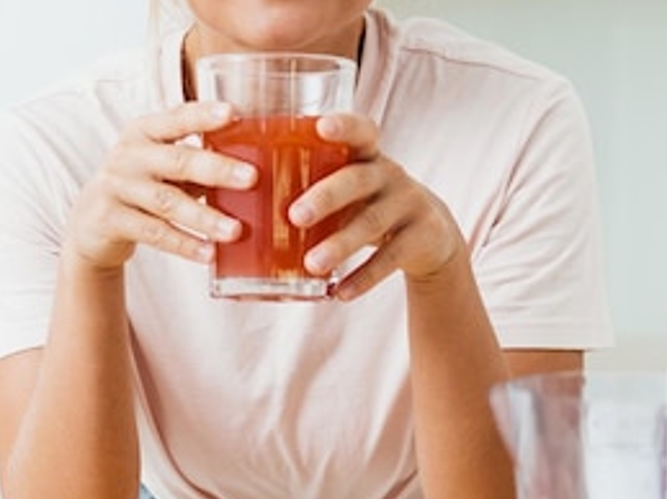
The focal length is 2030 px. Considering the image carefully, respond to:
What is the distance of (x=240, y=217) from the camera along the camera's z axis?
1316 millimetres

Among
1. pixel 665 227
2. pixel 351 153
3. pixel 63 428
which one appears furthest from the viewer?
pixel 665 227

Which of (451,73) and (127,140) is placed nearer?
(127,140)

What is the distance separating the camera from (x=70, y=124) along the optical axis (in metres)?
1.80

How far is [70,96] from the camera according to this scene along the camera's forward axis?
5.99 ft

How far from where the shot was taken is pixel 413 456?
1.80 metres

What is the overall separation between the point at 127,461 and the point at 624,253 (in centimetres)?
155

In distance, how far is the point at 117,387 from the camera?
162cm

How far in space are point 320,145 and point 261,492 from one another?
0.59 metres

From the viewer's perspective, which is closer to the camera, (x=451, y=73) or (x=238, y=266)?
(x=238, y=266)

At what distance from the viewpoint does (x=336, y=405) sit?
1.78 metres

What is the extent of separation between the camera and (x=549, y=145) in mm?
1809

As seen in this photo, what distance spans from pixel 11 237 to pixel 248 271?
1.64ft

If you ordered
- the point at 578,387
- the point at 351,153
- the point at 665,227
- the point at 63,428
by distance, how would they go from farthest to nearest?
the point at 665,227
the point at 63,428
the point at 351,153
the point at 578,387

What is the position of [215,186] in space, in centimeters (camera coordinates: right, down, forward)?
(-8, -4, 130)

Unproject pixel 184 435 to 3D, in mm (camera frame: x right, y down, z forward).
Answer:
(-132, 165, 1792)

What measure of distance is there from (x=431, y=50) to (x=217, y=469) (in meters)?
0.43

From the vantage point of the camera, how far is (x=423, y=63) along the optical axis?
6.14 feet

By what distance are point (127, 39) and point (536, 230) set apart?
848mm

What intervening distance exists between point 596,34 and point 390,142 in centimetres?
128

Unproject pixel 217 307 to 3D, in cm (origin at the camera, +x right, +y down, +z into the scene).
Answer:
(-10, 5, 178)

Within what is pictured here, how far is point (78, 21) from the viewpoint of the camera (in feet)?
8.09

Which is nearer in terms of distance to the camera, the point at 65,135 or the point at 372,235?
the point at 372,235
